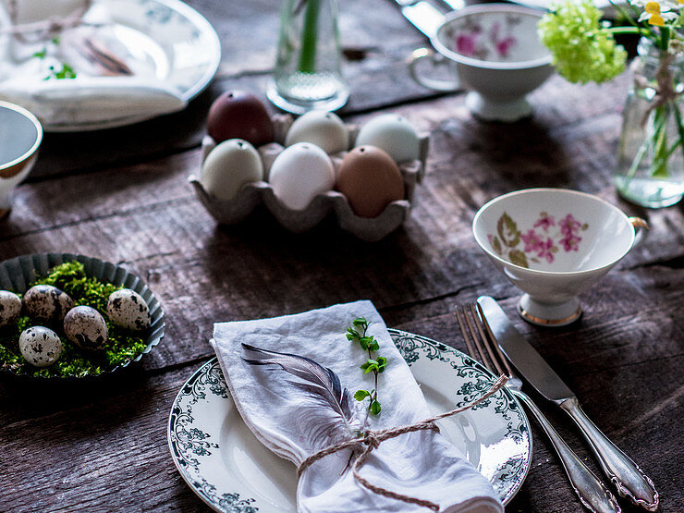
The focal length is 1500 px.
The estimated length of the cardboard egg carton is 0.153 meters.
Seen from the camera, the folded napkin @ column 323, row 427 lies at a depth of 0.866 meters.
